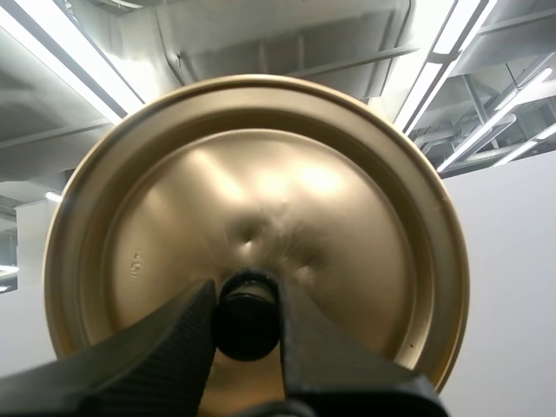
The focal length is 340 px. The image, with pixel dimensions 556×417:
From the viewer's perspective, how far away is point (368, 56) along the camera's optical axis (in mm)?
2188

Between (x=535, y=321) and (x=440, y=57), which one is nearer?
(x=535, y=321)

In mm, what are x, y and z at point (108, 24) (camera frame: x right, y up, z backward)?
(-979, 1019, -1860)

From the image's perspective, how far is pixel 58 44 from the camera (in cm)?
143.6

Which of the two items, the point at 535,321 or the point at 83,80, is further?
the point at 83,80

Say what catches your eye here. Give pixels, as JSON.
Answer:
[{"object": "gold lid", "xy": [260, 191]}]

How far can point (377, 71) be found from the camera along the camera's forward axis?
7.775 ft

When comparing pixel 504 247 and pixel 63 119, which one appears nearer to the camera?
pixel 504 247

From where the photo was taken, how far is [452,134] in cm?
435.0

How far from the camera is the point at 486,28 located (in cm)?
216.7

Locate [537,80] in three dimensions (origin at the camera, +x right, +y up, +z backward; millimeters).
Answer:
(2272, 1144, -3001)

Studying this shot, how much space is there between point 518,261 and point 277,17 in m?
1.811

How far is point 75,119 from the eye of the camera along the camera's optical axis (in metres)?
2.154

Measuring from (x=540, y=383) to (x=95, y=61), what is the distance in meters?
1.884

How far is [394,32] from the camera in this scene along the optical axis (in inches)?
80.63

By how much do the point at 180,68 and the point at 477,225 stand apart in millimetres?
2007

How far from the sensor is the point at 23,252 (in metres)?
3.430

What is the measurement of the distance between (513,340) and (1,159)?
3040 mm
